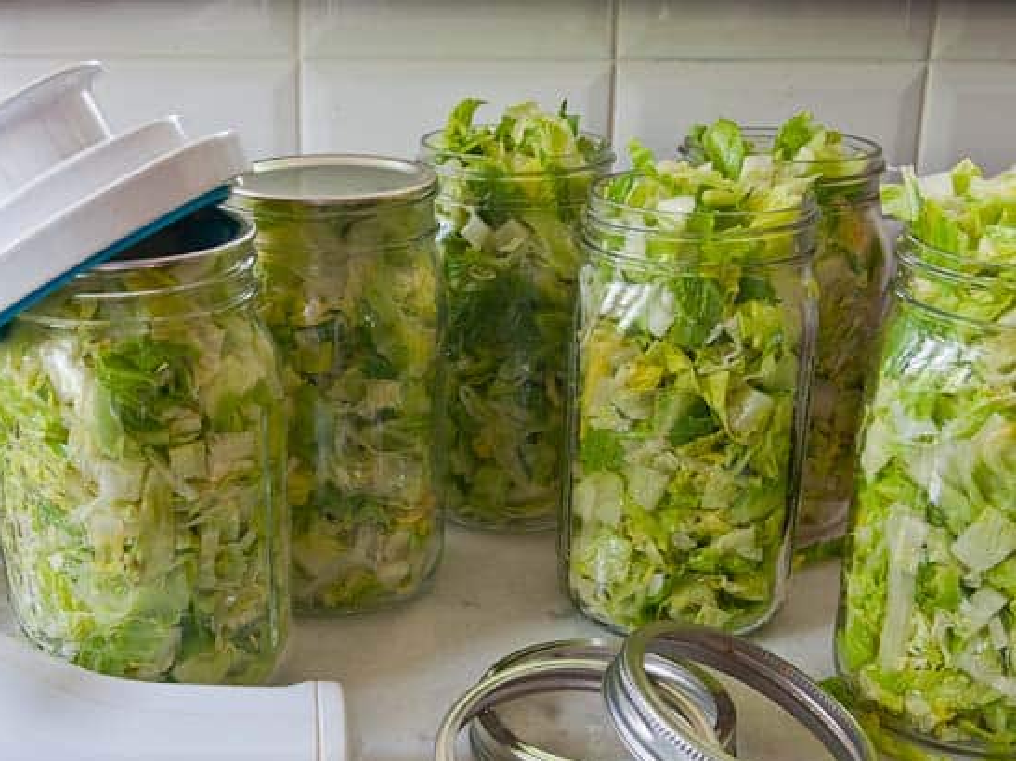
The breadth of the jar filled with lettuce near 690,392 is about 8.6 centimeters.
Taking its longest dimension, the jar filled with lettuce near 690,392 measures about 16.7 centimeters.
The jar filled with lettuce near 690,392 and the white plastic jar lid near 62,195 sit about 23.6 centimeters from each other.
